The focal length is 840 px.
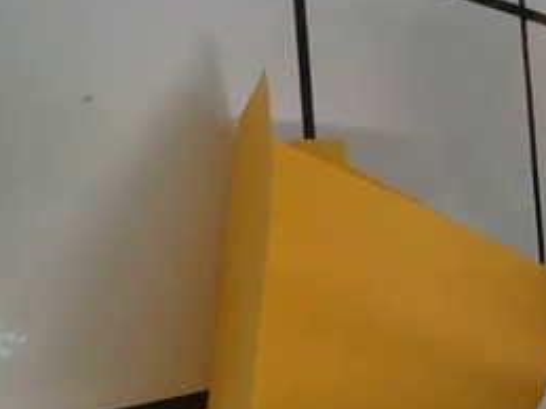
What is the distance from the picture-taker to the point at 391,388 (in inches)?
6.12

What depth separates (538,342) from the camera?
164mm

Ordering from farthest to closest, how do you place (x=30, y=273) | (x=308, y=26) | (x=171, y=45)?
(x=308, y=26)
(x=171, y=45)
(x=30, y=273)

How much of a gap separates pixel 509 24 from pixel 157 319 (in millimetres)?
157

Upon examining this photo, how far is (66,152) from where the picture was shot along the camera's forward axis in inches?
6.00

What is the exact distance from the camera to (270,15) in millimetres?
189

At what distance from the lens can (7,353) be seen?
142mm

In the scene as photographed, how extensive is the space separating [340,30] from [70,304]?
0.10 meters

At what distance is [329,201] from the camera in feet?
0.50

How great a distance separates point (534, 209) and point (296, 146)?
0.10 meters

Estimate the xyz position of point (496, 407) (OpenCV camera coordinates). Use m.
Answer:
(0.045, 0.041, 0.162)

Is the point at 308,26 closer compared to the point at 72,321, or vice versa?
the point at 72,321

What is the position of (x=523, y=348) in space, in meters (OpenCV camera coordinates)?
(0.051, 0.029, 0.163)

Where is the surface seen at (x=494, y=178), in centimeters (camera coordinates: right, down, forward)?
(6.6, -0.8, 24.2)

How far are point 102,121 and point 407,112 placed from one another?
90 millimetres

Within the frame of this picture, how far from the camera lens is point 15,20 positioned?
14.9 centimetres

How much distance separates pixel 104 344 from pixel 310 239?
0.04 m

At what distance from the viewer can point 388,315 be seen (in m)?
0.15

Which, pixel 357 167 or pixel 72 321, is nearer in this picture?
pixel 72 321

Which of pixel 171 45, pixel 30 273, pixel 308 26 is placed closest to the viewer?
pixel 30 273

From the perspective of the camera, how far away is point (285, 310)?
0.15m

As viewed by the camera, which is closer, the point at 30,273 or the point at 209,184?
the point at 30,273
